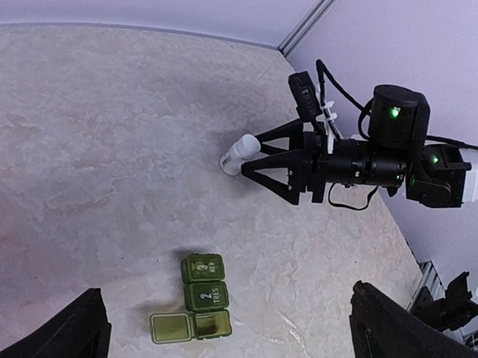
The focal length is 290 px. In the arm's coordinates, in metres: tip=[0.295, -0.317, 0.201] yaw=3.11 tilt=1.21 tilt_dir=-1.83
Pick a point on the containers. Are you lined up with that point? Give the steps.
Containers: at (203, 283)
Spot straight below the gripper: (121, 335)
Offset right in the image ≈ 0.070 m
Offset up in the image ≈ 0.059 m
Image right, in the arm's axes = (cos(yaw), sin(yaw)) = (cos(3.11), sin(3.11)) = (-1.000, 0.032)
Image up, in the arm's axes = (-sin(yaw), cos(yaw)) = (-0.032, -1.000)
Move = offset right × image right + offset up × image up = 0.070 × (-1.000, 0.032) + 0.059 × (-0.032, -1.000) = (-0.072, -0.057) m
New position = tip + move = (0.295, -0.317) + (-0.072, -0.057) = (0.223, -0.374) m
Length of the move = √((-0.072)² + (-0.057)²) = 0.092 m
Lined up (within 0.02 m)? 0.092 ≥ 0.02, so no
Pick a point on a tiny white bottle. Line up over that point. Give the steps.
Tiny white bottle: at (239, 152)
Spot straight below the gripper: (121, 335)
Offset right in the image ≈ 0.104 m
Offset up in the image ≈ 0.224 m
Image right, in the arm's axes = (cos(yaw), sin(yaw)) = (cos(3.11), sin(3.11)) = (-1.000, 0.032)
Image up, in the arm's axes = (-sin(yaw), cos(yaw)) = (-0.032, -1.000)
Move = offset right × image right + offset up × image up = 0.104 × (-1.000, 0.032) + 0.224 × (-0.032, -1.000) = (-0.111, -0.221) m
New position = tip + move = (0.295, -0.317) + (-0.111, -0.221) = (0.184, -0.538) m
Length of the move = √((-0.111)² + (-0.221)²) = 0.247 m
Lined up already (within 0.02 m)? 0.247 ≥ 0.02, so no
